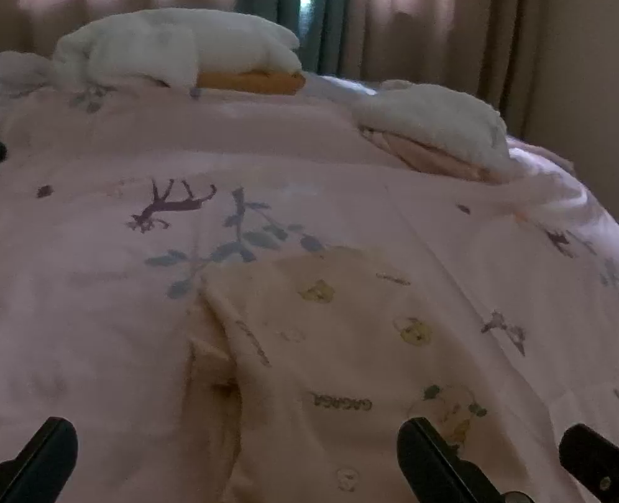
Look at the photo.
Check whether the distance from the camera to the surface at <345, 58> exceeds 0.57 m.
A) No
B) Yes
B
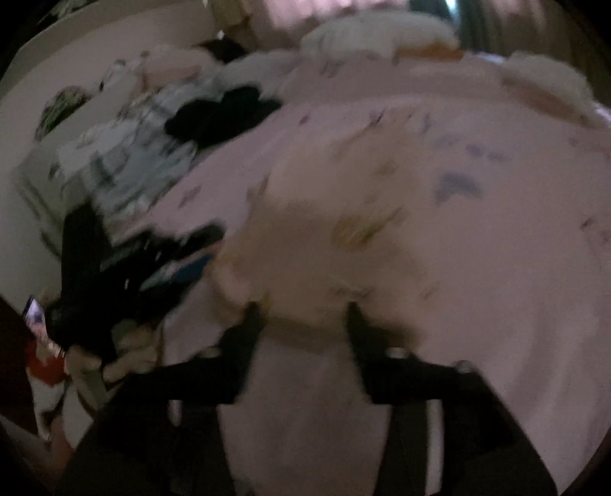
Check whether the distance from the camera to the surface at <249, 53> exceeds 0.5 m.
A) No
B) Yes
B
